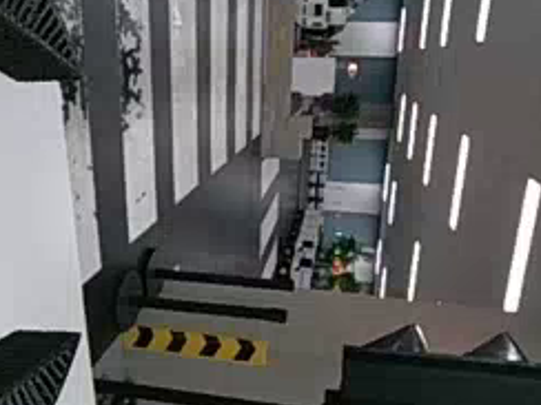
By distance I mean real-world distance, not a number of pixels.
> Could you work out the distance between the spot at pixel x=269, y=304 and the spot at pixel x=539, y=9?
roughly 11.2 feet
> Is the distance from the camera to the spot at pixel x=331, y=204 greater than the distance to the spot at pixel x=477, y=231? Return a boolean.
True
> Work out which of the spot at pixel x=369, y=235 and the spot at pixel x=539, y=9 is closer to the camera.
It's the spot at pixel x=539, y=9.
> Given the spot at pixel x=269, y=304 and the spot at pixel x=431, y=140, return the one closer to the camera.
The closer one is the spot at pixel x=269, y=304.
